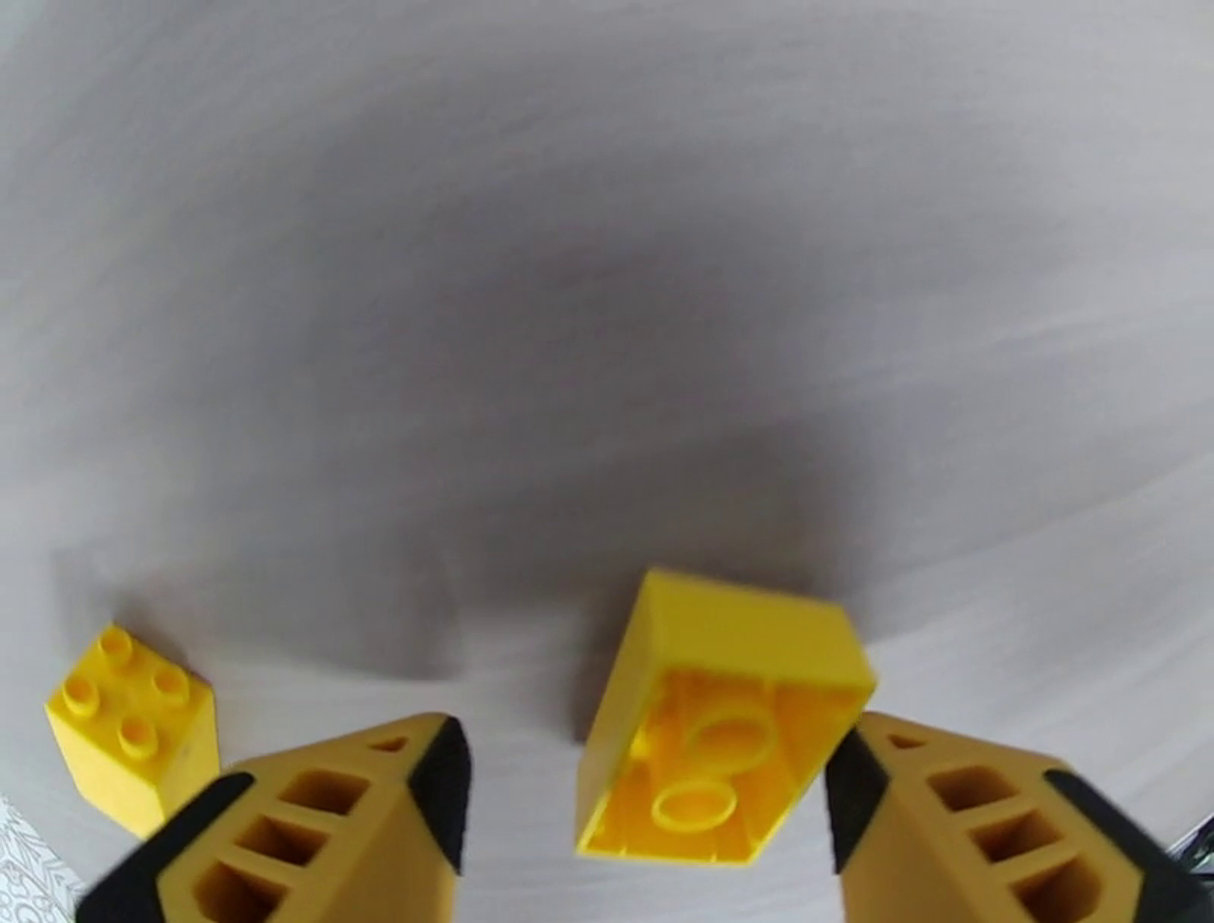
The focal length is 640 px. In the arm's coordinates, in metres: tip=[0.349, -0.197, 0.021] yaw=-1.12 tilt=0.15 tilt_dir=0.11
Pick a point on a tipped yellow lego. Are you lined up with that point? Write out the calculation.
Tipped yellow lego: pixel (727, 721)
Going straight down, the gripper lands at: (641, 762)
Error right in the image ~ 0.011 m
Error up in the image ~ 0.014 m
Image right, in the arm's axes = (cos(yaw), sin(yaw)) = (cos(-1.12), sin(-1.12)) = (0.436, -0.900)
Image up, in the arm's axes = (-sin(yaw), cos(yaw)) = (0.900, 0.436)
Move = error right * image right + error up * image up = 0.011 * (0.436, -0.900) + 0.014 * (0.900, 0.436) = (0.017, -0.004) m
Target = tip + move = (0.349, -0.197) + (0.017, -0.004) = (0.366, -0.201) m
Distance to move = sqrt(0.017**2 + (-0.004)**2) = 0.017 m
Lined up (within 0.02 m)? 0.017 < 0.02, so yes
